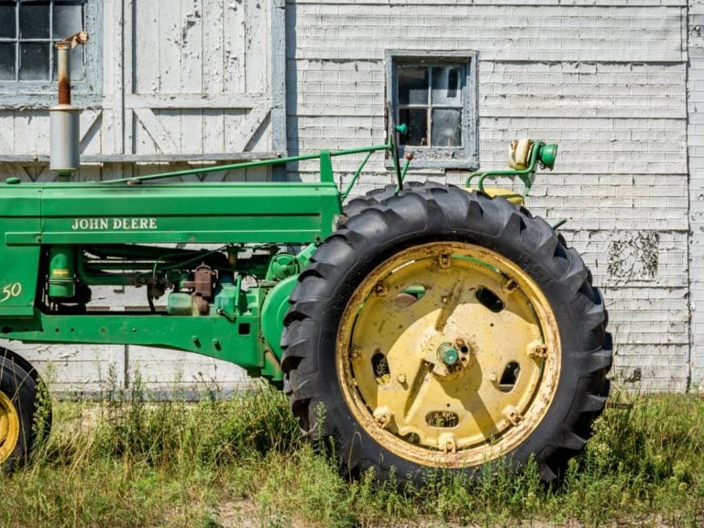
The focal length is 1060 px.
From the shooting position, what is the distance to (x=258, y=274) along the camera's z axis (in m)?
5.81

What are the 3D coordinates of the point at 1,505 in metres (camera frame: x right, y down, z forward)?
(-1.51, 1.04, 4.55)

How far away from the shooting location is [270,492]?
196 inches

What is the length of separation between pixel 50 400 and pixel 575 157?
504 centimetres

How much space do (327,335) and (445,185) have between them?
3.14ft

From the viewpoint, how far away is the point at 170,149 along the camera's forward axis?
8.47m

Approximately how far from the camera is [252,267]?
5772mm

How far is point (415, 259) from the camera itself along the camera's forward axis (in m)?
4.89

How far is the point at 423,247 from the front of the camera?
4.82m

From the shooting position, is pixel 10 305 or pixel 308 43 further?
pixel 308 43

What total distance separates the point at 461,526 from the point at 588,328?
104cm

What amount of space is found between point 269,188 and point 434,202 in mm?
1091

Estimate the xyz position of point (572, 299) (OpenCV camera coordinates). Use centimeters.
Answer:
(99, 16, 476)

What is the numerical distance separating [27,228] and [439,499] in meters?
2.48

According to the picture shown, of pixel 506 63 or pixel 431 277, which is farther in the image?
pixel 506 63

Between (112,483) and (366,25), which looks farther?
(366,25)

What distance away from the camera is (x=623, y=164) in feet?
28.6

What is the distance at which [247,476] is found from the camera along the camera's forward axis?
17.2ft

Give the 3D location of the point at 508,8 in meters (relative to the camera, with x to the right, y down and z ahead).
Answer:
(1.28, -2.10, 8.68)

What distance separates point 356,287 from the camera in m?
4.74

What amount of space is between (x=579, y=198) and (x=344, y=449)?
463 centimetres
